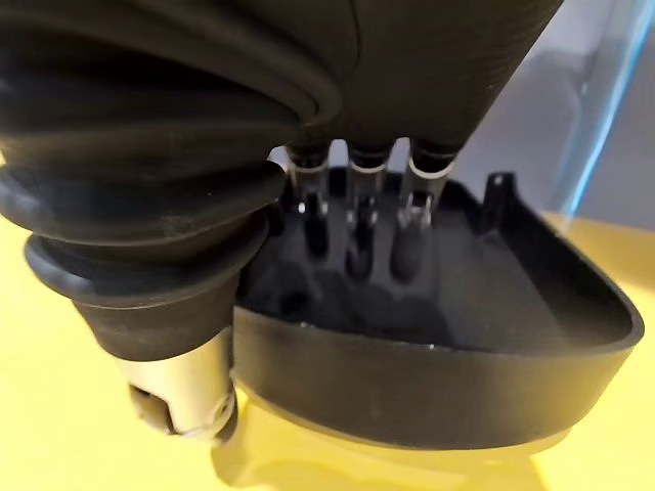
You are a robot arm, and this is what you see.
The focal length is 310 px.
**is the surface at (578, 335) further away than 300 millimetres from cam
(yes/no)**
no

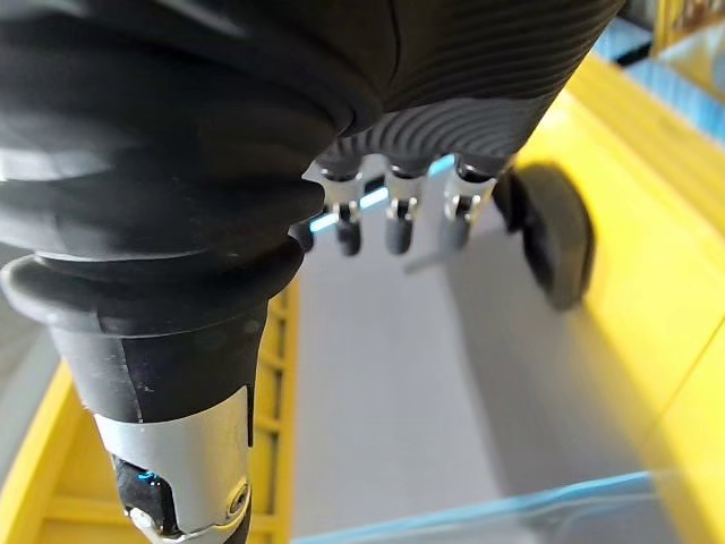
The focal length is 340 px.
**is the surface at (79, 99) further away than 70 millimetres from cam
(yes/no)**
no

